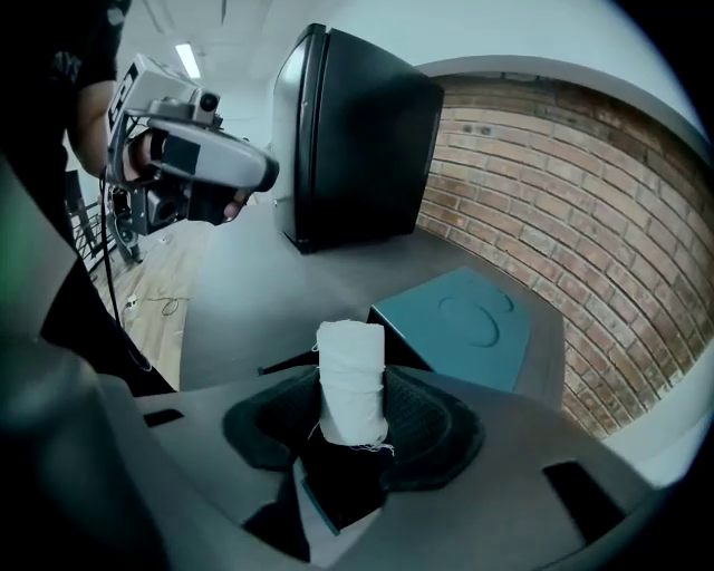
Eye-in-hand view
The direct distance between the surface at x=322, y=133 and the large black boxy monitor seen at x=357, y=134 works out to 0.075 meters.
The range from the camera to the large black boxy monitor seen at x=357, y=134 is 0.280 meters.
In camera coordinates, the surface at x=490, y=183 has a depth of 0.433 meters.
